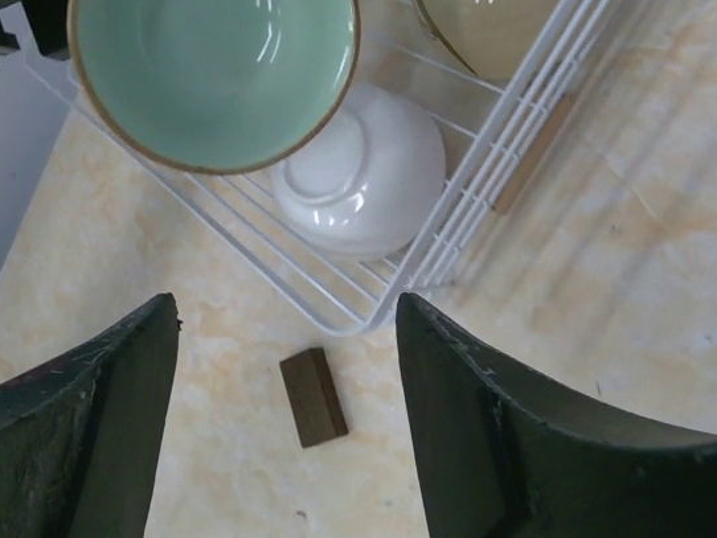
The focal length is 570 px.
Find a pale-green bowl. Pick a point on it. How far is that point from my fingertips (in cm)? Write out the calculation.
Where the fingertips would meet: pixel (286, 303), depth ≈ 14.9 cm
Pale-green bowl: pixel (213, 8), depth ≈ 25.0 cm
Forward = object depth − fingertip depth = 25.0 − 14.9 = 10.1 cm
Right of the fingertips ≈ -3.5 cm
Down from the fingertips ≈ -11.5 cm
Distance = √(forward² + right² + down²) = √(10.1² + (-3.5)² + (-11.5)²) = 15.7 cm
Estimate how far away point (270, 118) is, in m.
0.26
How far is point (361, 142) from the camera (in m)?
0.31
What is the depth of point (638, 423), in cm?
7.0
